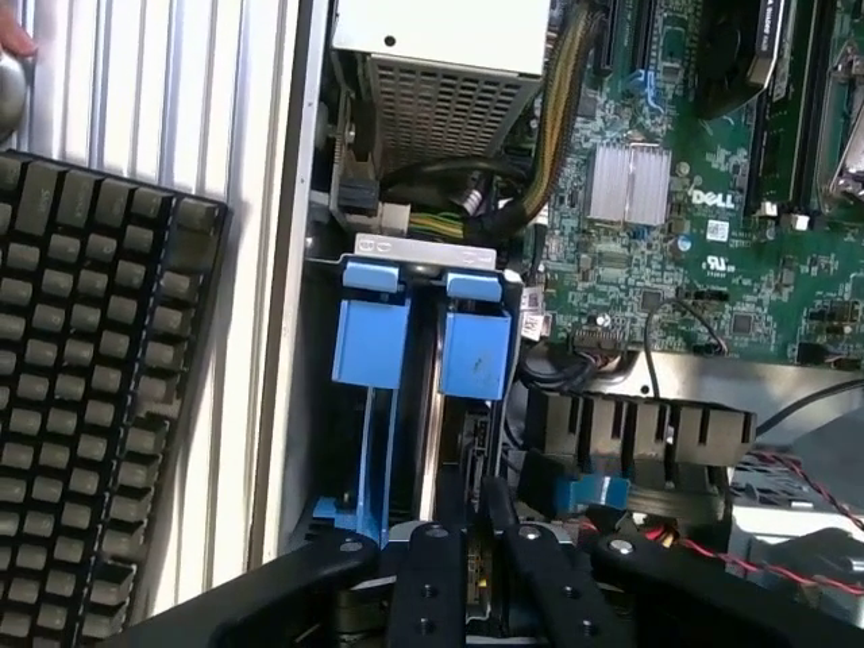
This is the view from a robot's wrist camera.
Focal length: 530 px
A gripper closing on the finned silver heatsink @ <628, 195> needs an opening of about 44 mm.
